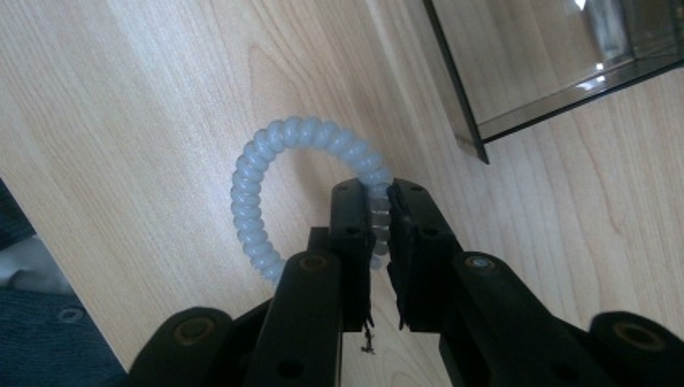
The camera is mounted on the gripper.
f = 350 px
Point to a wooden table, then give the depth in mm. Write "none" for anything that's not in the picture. (121, 121), 151mm
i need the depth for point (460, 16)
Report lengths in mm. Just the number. 149
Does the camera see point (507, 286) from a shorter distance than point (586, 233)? yep
